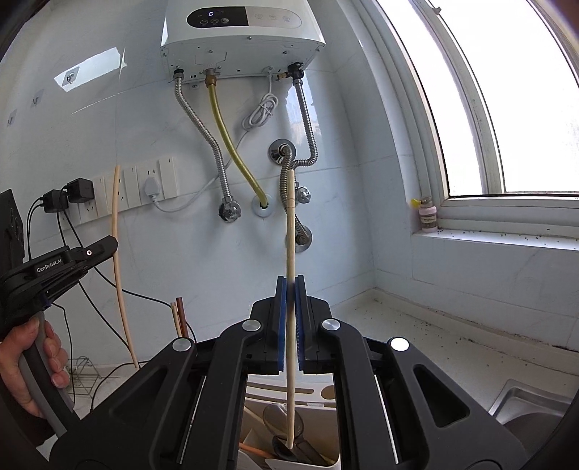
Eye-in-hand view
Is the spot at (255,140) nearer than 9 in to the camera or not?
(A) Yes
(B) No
B
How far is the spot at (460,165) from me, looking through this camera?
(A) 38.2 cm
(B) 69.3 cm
A
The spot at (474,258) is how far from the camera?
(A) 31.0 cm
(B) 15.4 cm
A
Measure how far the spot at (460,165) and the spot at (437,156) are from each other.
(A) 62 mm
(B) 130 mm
A
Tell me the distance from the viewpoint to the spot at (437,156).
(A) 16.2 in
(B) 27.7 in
A
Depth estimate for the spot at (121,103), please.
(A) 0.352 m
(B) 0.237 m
A
